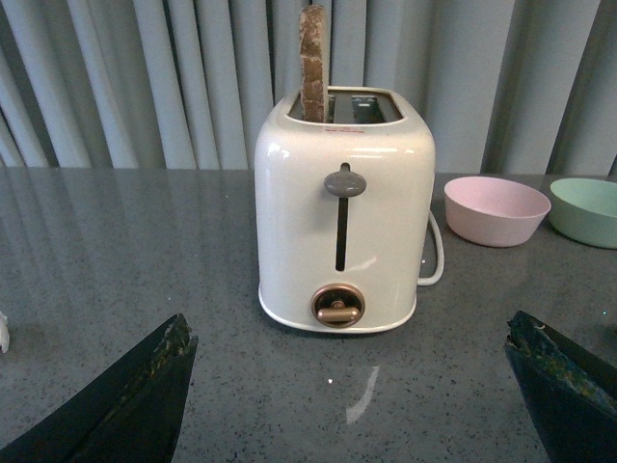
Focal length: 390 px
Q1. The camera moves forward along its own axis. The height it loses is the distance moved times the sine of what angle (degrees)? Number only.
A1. 28

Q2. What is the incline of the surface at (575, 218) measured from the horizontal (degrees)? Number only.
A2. 74

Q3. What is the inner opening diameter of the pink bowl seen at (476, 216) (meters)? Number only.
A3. 0.11

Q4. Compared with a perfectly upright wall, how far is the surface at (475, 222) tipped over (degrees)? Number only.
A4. 19

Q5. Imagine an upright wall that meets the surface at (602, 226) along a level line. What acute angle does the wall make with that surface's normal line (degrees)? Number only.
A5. 73

